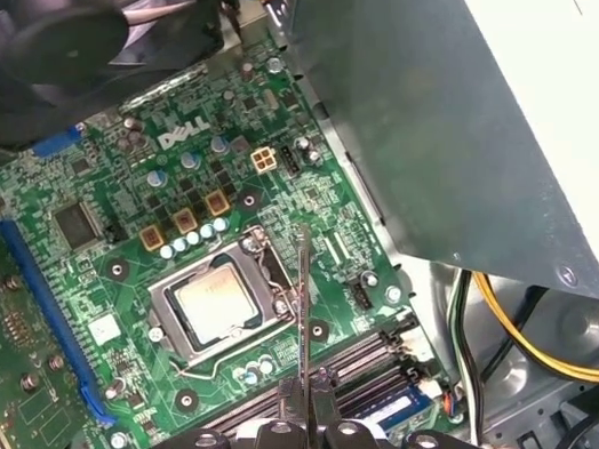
At what distance from the camera does the surface at 318,406 appear in m? Digits only.
Answer:
0.126
Work out whether the square chip socket @ 212,303 or the surface at 477,205 is the more distant one.
Answer:
square chip socket @ 212,303
What's the depth to the surface at 473,413 in m? Digits only.
Answer:
0.231
Does the camera see the surface at 594,366 at a greater distance than the surface at 122,96?
Answer:
yes
